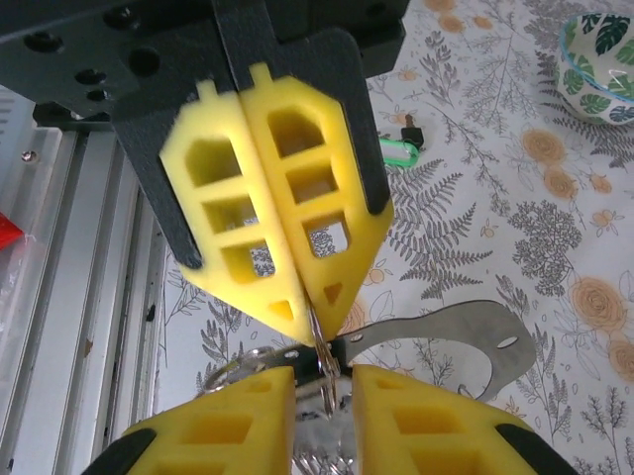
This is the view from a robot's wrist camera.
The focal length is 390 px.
<question>How far is the table at (515, 198) from where the picture was taken?
A: 65.2 cm B: 31.7 cm</question>
<answer>B: 31.7 cm</answer>
<question>Distance from the table at (515, 198) to the green key at (396, 150)?
A: 15.9 cm B: 10.6 cm</question>
<answer>B: 10.6 cm</answer>
<question>Say which is nearer to the lens: the surface at (71, 282) or the green key at (396, 150).
A: the green key at (396, 150) B: the surface at (71, 282)</question>
<answer>B: the surface at (71, 282)</answer>
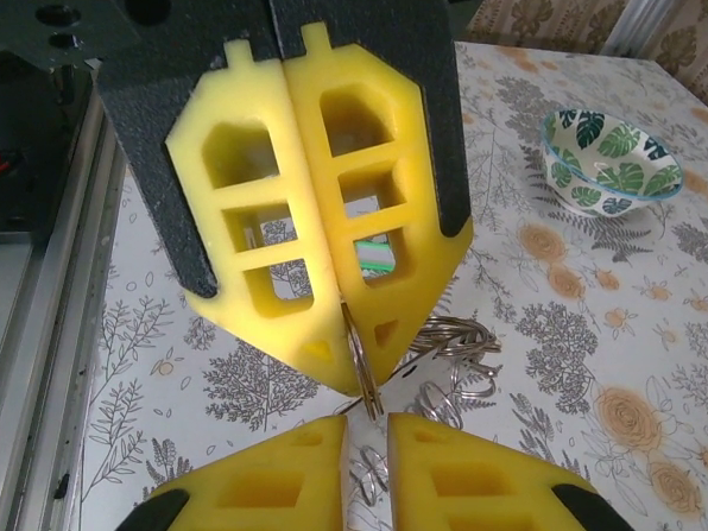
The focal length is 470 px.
<question>How far is the patterned bowl at (607, 159) from where the picture was taken?
A: 26.2 cm B: 43.1 cm</question>
<answer>B: 43.1 cm</answer>
<question>Distance from the patterned bowl at (607, 159) to the surface at (20, 345)?
A: 119.8 cm B: 75.8 cm C: 189.3 cm D: 48.0 cm</question>
<answer>D: 48.0 cm</answer>
<question>Say which is nearer to the lens: the surface at (574, 201) or the surface at (503, 63).
A: the surface at (574, 201) B: the surface at (503, 63)</question>
<answer>A: the surface at (574, 201)</answer>
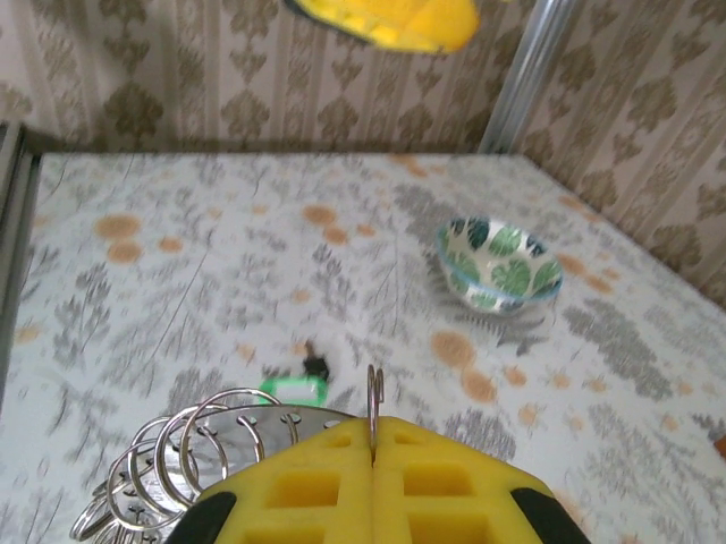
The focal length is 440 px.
<question>How far is the patterned bowl at (499, 266) from where the picture was taken?
A: 46.6 cm B: 413.8 cm C: 199.8 cm D: 96.5 cm</question>
<answer>A: 46.6 cm</answer>
<question>Distance from the patterned bowl at (499, 266) to the surface at (617, 383)?
A: 15.4 cm B: 29.2 cm</question>
<answer>A: 15.4 cm</answer>
<question>Say which is nearer to the lens: the surface at (203, 24) or the surface at (207, 254).
A: the surface at (207, 254) B: the surface at (203, 24)</question>
<answer>A: the surface at (207, 254)</answer>
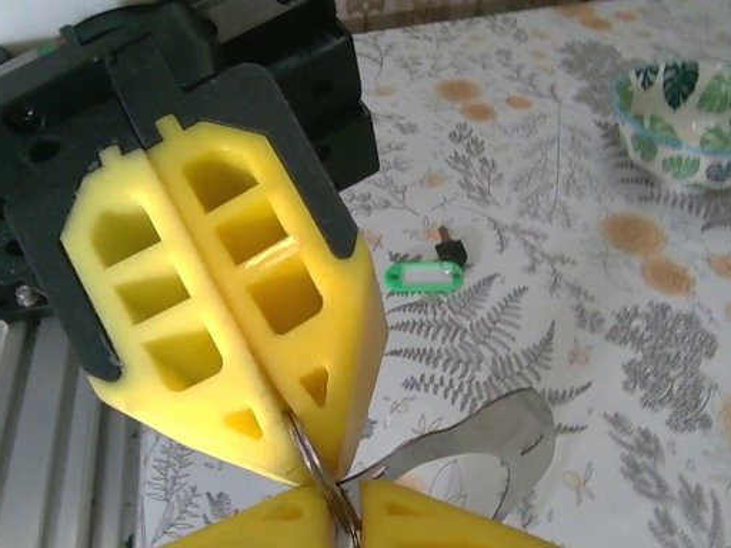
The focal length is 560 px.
<question>How far is the small green-headed key at (420, 276) from where the picture was taken?
A: 35.0 cm B: 22.8 cm</question>
<answer>A: 35.0 cm</answer>
<question>Distance from the small green-headed key at (420, 276) to the green-patterned bowl at (713, 112)?
A: 96.3 cm B: 182.3 cm C: 26.8 cm D: 50.8 cm</question>
<answer>C: 26.8 cm</answer>
<question>Say which is nearer to the lens: the green-patterned bowl at (713, 112) or the surface at (344, 217).
A: the green-patterned bowl at (713, 112) B: the surface at (344, 217)</question>
<answer>B: the surface at (344, 217)</answer>
